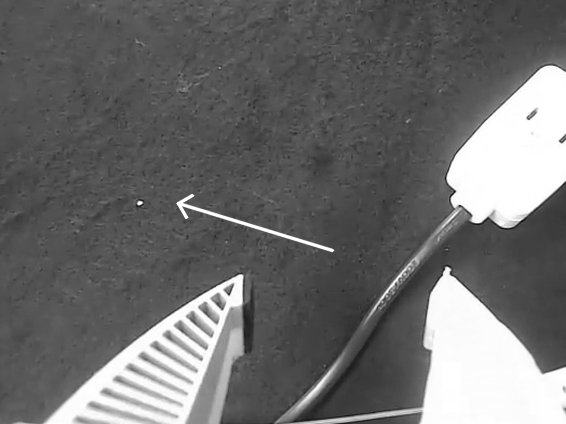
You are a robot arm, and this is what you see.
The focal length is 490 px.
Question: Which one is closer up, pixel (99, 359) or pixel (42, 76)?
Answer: pixel (99, 359)

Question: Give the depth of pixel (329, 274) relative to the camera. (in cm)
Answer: 16.4 cm

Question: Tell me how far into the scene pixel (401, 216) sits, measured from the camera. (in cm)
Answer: 16.8 cm

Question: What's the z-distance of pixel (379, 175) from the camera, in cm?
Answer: 17.4 cm

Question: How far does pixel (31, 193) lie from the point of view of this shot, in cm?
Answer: 18.5 cm

